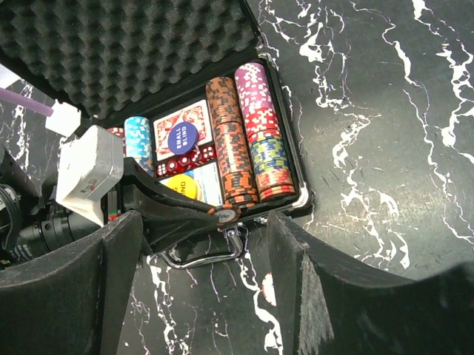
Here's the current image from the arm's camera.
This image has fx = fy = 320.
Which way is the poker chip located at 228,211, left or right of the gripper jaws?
I'm going with right.
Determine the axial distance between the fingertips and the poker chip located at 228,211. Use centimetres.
About 11.9 cm, forward only.
